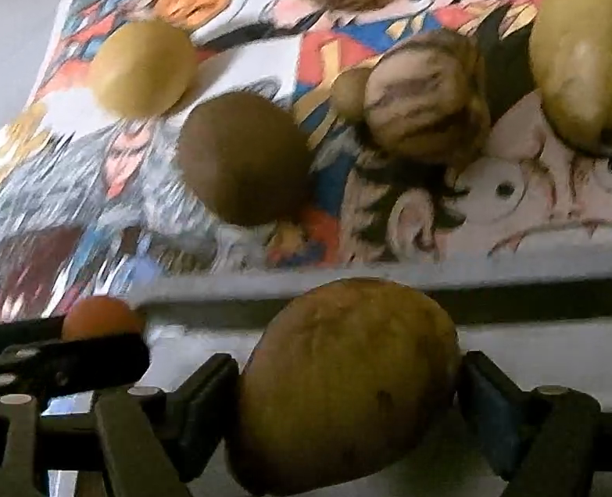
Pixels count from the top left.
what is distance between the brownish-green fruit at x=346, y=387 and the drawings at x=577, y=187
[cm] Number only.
13.5
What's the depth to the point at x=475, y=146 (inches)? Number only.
8.2
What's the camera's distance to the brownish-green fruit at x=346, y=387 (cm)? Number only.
11.5
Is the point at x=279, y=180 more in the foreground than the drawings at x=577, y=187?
no
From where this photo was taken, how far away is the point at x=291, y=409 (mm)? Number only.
117
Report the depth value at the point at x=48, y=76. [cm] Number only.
39.8
